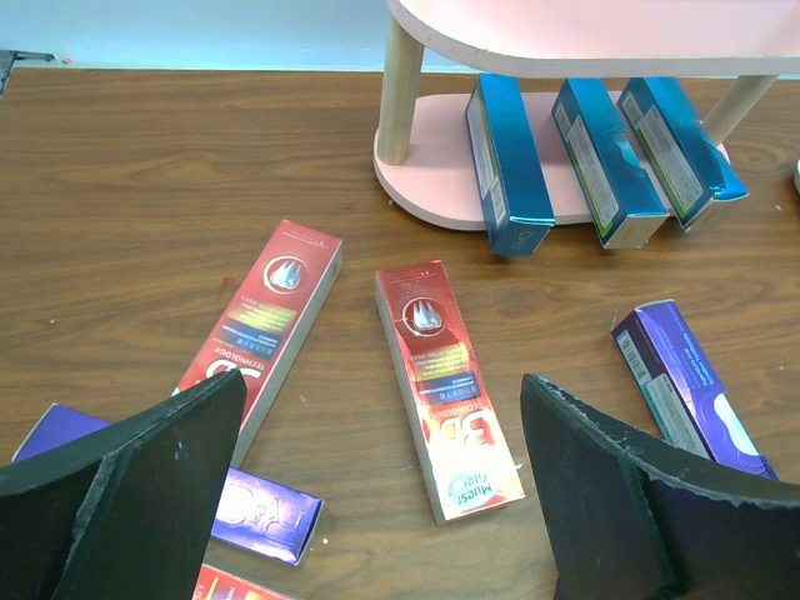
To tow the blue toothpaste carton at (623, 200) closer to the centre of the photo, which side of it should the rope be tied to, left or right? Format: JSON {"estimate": "left"}
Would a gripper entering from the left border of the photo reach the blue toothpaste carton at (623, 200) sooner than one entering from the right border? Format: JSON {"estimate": "no"}
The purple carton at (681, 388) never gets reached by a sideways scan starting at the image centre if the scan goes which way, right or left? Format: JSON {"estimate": "left"}
